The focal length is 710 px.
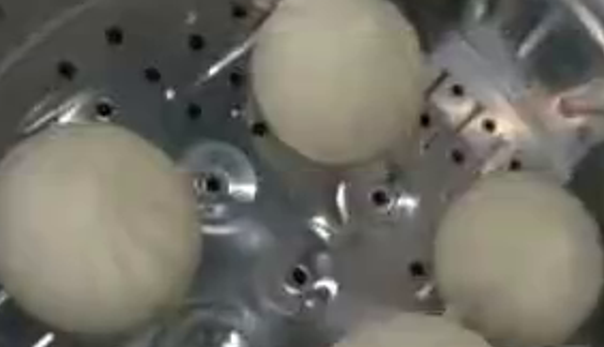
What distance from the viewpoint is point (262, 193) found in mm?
303

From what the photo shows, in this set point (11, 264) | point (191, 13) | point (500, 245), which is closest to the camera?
point (11, 264)

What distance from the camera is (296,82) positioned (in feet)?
0.93

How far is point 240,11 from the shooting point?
1.085 feet

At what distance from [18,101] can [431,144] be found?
0.17 metres

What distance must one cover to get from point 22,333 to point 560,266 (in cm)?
20.7

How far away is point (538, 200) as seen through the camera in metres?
0.29

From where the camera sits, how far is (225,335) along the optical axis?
0.920ft

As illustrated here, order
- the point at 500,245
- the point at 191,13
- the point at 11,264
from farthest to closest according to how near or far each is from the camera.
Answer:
the point at 191,13 → the point at 500,245 → the point at 11,264

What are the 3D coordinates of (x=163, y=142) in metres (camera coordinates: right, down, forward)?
(-0.055, -0.012, 0.303)

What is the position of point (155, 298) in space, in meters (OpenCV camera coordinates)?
(-0.050, 0.044, 0.251)

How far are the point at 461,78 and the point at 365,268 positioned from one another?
10.2cm

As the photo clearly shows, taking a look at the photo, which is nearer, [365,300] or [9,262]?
[9,262]

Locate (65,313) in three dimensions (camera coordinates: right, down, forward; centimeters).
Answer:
(-7.9, 4.8, 24.5)

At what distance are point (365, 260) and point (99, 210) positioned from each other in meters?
0.11

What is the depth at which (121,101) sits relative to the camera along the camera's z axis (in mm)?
305

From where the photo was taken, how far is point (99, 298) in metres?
0.24

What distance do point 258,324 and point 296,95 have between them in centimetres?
9.2

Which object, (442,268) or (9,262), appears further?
(442,268)

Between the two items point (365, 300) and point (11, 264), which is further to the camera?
point (365, 300)

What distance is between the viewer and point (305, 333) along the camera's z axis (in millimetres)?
287

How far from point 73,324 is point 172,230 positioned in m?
0.05

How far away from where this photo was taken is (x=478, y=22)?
0.32m
